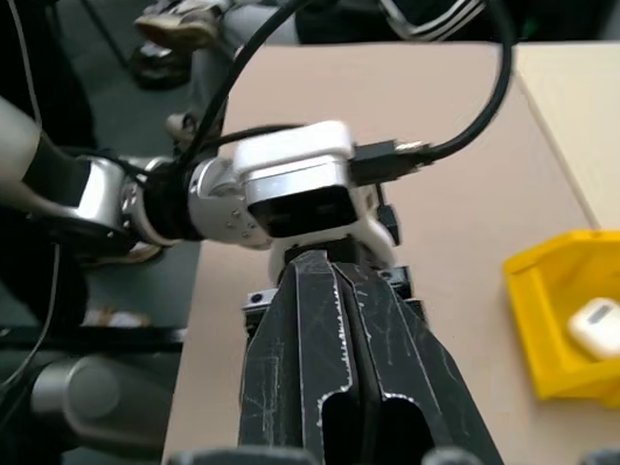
Need the closer of the spot at [308, 313] and the spot at [511, 347] to the camera.
The spot at [308, 313] is in front.
Need the closer of the spot at [306, 265] and the spot at [60, 411] to the camera.
The spot at [306, 265] is in front.
Need the closer of the spot at [12, 143] and the spot at [589, 280] to the camera.
The spot at [12, 143] is in front.
How far into the scene is the spot at [68, 178], counting from the camera?
325 millimetres from the camera.
Between the spot at [12, 143] and the spot at [68, 178], what's the distance?
Best guess: 43 millimetres.
